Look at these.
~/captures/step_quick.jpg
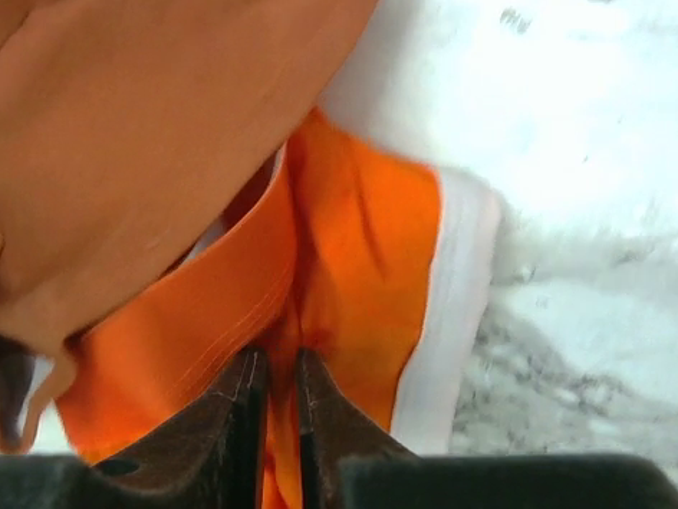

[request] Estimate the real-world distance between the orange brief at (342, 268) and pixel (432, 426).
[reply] about 5.2 centimetres
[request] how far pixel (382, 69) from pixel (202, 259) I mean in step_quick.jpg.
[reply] about 6.8 centimetres
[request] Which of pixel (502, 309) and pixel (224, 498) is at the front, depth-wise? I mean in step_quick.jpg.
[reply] pixel (224, 498)
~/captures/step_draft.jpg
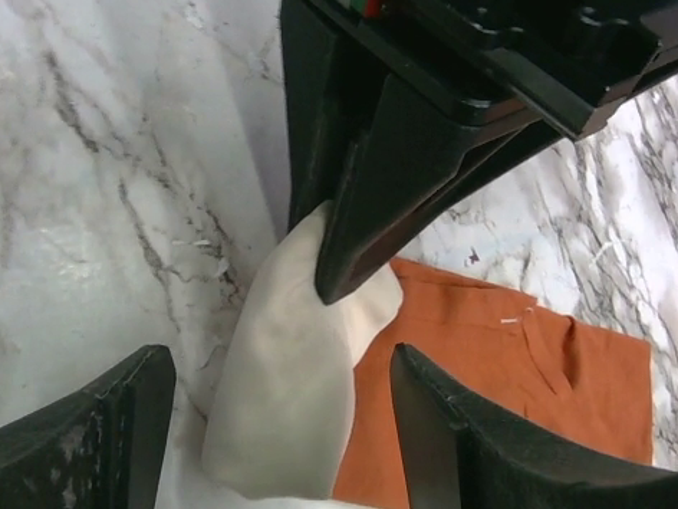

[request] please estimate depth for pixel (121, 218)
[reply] about 16.1 centimetres
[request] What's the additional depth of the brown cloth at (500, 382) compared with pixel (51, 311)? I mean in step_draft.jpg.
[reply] about 7.9 centimetres
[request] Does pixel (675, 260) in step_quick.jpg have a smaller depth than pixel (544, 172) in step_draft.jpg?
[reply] yes
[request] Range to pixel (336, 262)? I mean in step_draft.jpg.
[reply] about 15.1 centimetres
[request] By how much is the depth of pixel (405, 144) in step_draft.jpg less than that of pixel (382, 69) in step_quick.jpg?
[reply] 3.5 centimetres
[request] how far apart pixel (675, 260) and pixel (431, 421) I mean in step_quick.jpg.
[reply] about 7.4 centimetres
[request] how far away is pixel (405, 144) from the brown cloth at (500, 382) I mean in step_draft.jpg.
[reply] about 14.1 centimetres
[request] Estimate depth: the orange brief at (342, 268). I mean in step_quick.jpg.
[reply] about 14.7 centimetres
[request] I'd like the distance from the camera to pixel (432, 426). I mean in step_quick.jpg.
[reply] about 15.7 centimetres
